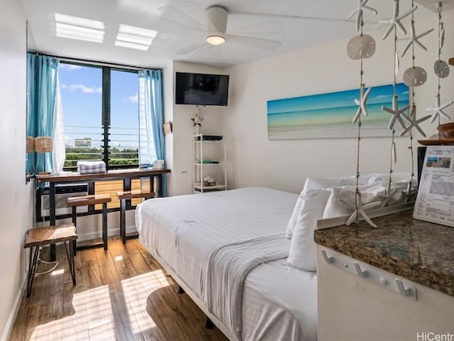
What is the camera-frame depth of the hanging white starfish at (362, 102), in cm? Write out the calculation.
Opposite edges: (362, 86), (357, 121)
Actual size parallel to the image plane ≈ 10.6 cm
Size in the image = √((362 - 357)² + (121 - 86)²) = 35 px
Focal length ≈ 280 px
Distance = focal length · actual size / size in the image = 280 · 10.6 / 35 = 84.8 cm
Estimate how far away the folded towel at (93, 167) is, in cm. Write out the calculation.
Opposite edges: (77, 167), (106, 167)
Actual size parallel to the image plane ≈ 39.8 cm
Size in the image = 106 - 77 = 29 px
Distance = focal length · actual size / size in the image = 280 · 39.8 / 29 = 384.3 cm
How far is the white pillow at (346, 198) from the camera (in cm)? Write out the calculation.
Opposite edges: (326, 203), (384, 194)
Actual size parallel to the image plane ≈ 20.7 cm
Size in the image = √((384 - 326)² + (203 - 194)²) = 59 px
Distance = focal length · actual size / size in the image = 280 · 20.7 / 59 = 98.2 cm
